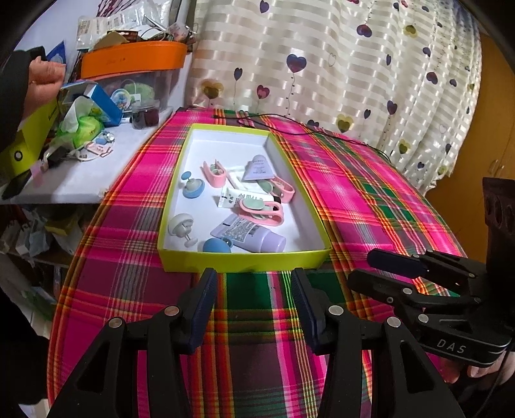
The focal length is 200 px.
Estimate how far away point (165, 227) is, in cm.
16.3
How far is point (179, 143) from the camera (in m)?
0.33
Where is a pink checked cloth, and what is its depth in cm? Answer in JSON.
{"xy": [360, 199], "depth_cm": 32.1}
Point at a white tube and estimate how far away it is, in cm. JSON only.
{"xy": [238, 195], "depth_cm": 21.3}
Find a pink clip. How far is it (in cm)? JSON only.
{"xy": [262, 212], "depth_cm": 20.7}
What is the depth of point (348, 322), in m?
0.07
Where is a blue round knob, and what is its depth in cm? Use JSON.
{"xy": [216, 246], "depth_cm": 16.0}
